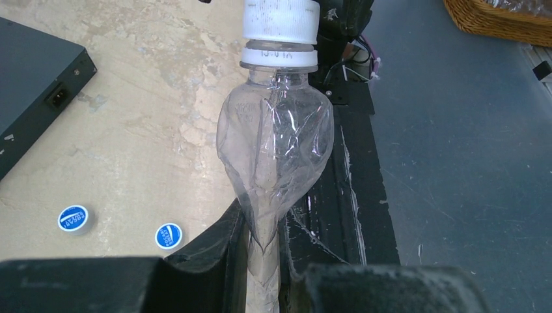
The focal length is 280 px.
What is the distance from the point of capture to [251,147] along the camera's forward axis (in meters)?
0.109

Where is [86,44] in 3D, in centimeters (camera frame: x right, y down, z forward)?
(-29.4, -17.2, 42.4)

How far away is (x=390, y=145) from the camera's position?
0.431m

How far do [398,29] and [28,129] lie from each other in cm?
62.9

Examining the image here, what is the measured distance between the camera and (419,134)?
0.451m

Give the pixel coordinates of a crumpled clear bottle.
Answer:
(276, 130)

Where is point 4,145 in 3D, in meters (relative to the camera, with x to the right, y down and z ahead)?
(-0.302, -0.014, 0.306)

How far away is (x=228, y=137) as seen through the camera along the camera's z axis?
115mm

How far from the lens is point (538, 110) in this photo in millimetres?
530

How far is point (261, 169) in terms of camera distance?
4.25 inches

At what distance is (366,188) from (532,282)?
247 mm

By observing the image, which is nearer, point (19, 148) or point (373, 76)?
point (19, 148)

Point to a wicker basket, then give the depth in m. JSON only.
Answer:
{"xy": [501, 16], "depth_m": 0.555}

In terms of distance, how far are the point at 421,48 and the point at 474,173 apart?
0.268m

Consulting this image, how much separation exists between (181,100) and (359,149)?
10.66 inches

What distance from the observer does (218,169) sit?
14.60 inches

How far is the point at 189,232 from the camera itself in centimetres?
32.9

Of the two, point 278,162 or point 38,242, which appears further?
point 38,242

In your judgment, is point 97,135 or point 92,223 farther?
point 97,135
